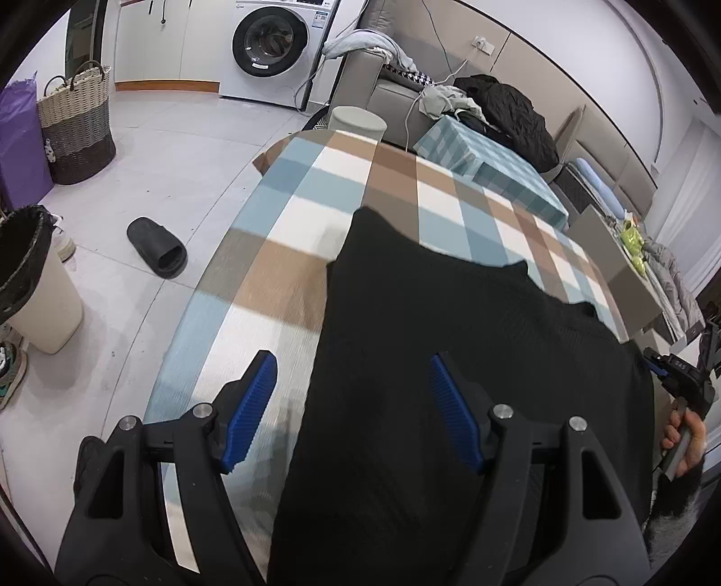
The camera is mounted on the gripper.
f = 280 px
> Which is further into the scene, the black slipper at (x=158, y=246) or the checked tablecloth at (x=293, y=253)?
My answer is the black slipper.
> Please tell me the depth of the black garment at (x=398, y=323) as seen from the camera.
That's 180 mm.
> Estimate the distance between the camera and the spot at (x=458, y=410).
Close to 78 mm.
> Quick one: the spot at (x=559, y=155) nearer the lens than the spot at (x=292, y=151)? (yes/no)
No.
